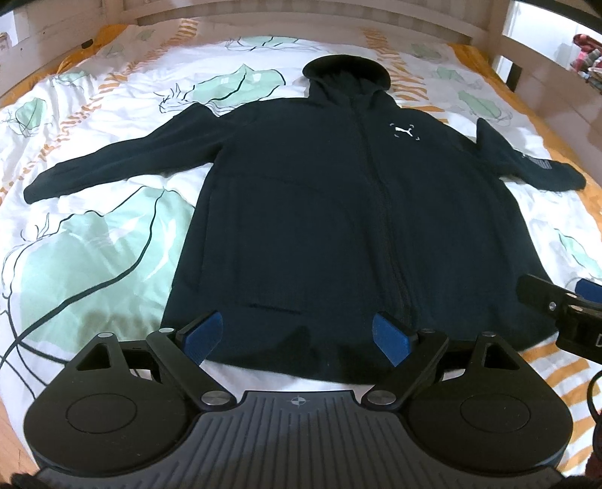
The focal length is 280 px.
Q1. What distance is the black zip hoodie seen at (338, 210) from the camera at?
A1. Around 32.1 centimetres.

Q2. How far is point (312, 93) from the black zip hoodie seen at (338, 210)?
A2. Roughly 33.6 centimetres in a straight line.

Q3. how far past the leaf-print duvet seen at (94, 264) is point (312, 93), depth-wise
A3. Depth difference is 30.4 centimetres.

